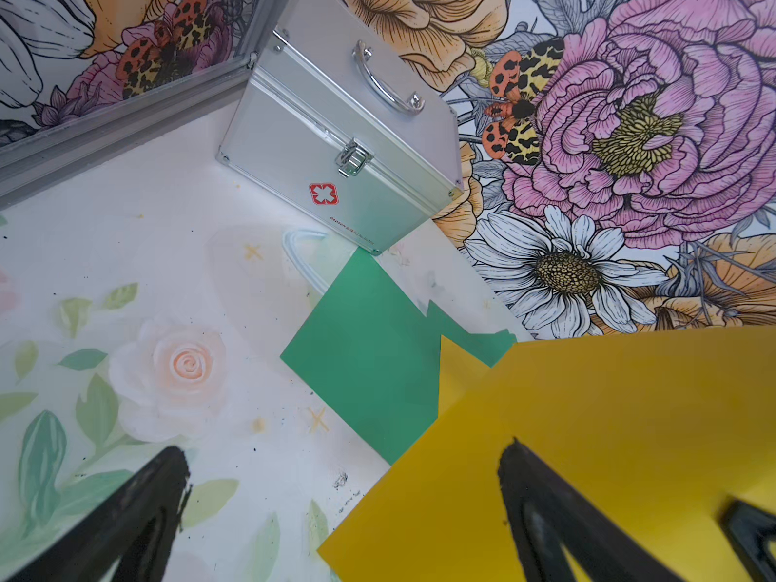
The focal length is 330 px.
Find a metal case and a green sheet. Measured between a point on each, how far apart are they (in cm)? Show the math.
Metal case: at (343, 132), depth ≈ 33.5 cm
Green sheet: at (363, 351), depth ≈ 40.7 cm
Gap in the image plane ≈ 22.5 cm
Depth gap = 40.7 - 33.5 = 7.2 cm
Total distance = sqrt(gap in the image plane^2 + depth gap^2) = sqrt(22.5^2 + 7.2^2) = 23.6 cm
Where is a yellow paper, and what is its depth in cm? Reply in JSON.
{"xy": [463, 369], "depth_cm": 51.1}
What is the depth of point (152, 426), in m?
0.255
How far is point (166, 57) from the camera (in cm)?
40.0
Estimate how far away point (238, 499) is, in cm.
27.1
